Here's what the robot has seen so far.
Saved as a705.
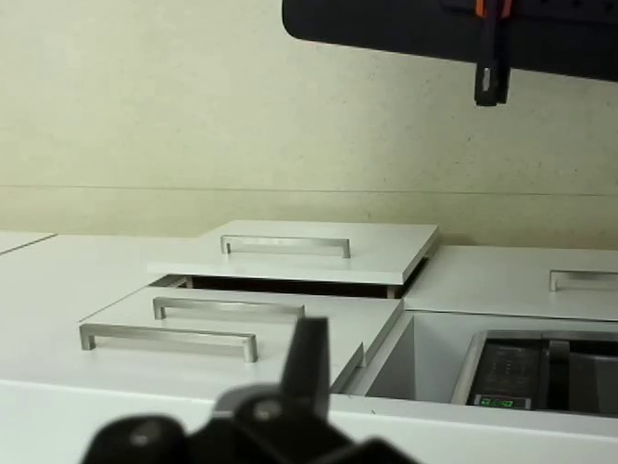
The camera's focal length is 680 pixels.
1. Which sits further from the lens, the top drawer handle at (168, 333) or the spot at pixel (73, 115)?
The spot at pixel (73, 115)
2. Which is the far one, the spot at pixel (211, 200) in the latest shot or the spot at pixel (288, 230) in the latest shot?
The spot at pixel (211, 200) in the latest shot
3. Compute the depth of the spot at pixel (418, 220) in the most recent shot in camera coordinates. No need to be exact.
1.6 m
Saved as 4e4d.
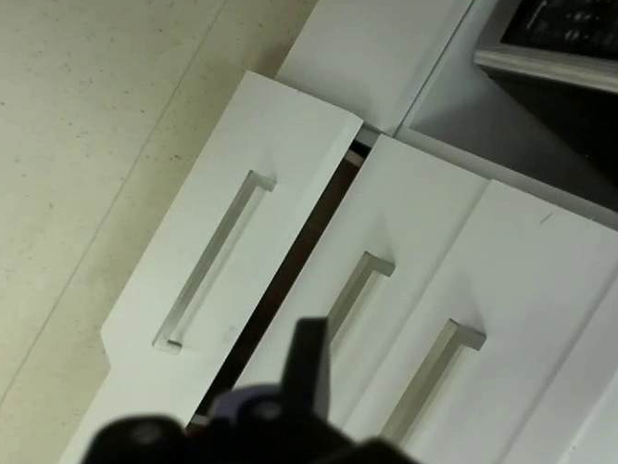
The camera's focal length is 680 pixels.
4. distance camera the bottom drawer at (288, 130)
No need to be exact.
0.9 m
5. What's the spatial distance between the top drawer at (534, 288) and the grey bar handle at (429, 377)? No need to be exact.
0.1 m
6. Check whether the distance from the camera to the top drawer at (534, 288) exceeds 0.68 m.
No
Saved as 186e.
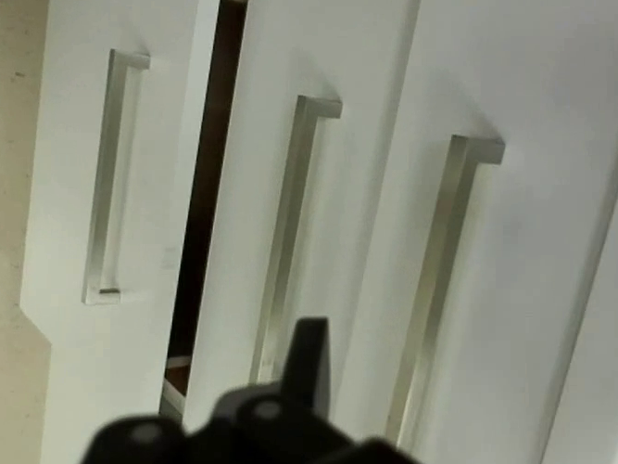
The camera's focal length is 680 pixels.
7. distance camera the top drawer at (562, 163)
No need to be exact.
0.3 m
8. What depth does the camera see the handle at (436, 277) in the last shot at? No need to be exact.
0.4 m
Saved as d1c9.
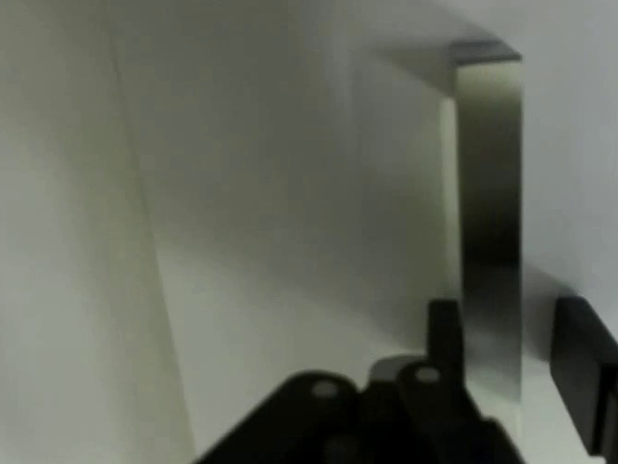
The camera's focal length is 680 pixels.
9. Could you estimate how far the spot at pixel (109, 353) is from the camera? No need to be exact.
0.2 m
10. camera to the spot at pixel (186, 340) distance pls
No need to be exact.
0.2 m
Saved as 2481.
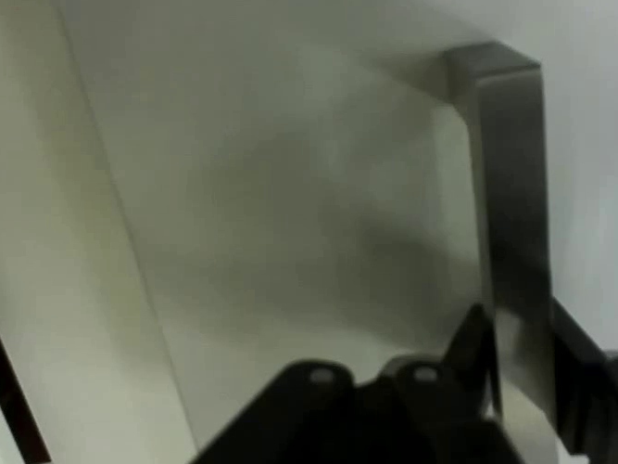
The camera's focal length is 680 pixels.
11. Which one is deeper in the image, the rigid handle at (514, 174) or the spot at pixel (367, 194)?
The spot at pixel (367, 194)
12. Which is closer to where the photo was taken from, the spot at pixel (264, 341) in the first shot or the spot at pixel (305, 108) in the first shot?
The spot at pixel (264, 341) in the first shot
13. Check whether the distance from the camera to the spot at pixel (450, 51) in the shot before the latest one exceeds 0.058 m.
Yes
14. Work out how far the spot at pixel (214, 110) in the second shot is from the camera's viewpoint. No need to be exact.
1.2 m
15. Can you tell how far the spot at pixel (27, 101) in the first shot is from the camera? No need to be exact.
1.8 m
